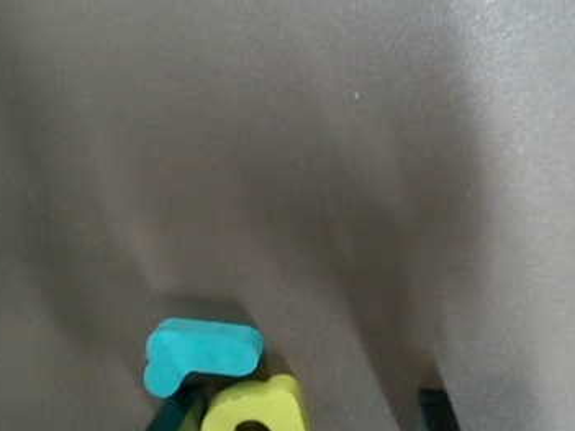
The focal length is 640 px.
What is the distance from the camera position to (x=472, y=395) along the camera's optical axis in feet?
0.49

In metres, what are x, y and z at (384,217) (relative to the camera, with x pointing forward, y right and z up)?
(0.142, 0.022, 0.000)

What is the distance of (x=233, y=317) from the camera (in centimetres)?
15.2

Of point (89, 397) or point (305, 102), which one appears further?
point (89, 397)

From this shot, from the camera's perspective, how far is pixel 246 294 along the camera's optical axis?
150 mm

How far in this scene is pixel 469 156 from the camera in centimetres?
13.6

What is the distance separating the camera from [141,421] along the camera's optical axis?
6.36 inches

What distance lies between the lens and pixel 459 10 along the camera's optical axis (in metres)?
0.13

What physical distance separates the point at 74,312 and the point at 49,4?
0.07m

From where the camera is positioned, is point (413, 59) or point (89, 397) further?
point (89, 397)

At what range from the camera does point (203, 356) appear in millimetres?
145

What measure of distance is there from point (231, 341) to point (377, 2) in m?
0.08

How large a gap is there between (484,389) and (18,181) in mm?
118

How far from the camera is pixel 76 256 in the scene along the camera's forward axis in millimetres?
152

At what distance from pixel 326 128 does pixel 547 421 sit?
88mm

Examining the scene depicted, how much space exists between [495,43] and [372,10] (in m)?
0.03

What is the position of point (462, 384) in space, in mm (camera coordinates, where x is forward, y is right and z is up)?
(150, 42, -40)

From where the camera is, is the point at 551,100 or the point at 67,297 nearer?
the point at 551,100

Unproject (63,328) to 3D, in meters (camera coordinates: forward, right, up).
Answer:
(0.158, -0.053, -0.027)

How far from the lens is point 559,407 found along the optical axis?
0.487 ft

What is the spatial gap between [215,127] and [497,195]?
64 mm
